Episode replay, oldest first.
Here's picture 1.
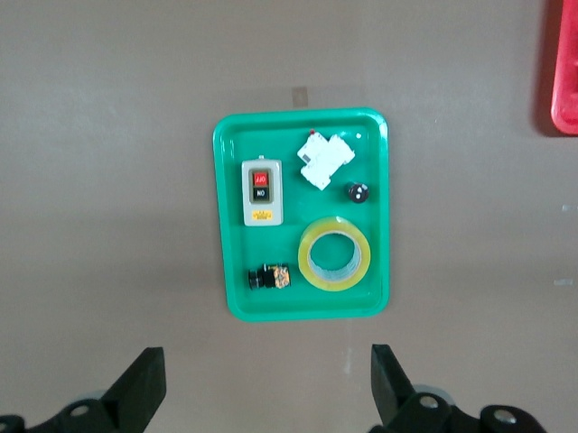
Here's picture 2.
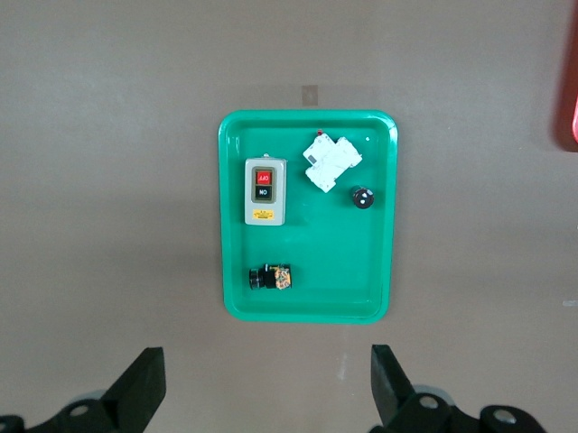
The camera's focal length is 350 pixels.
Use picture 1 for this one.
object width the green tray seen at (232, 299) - 27 centimetres
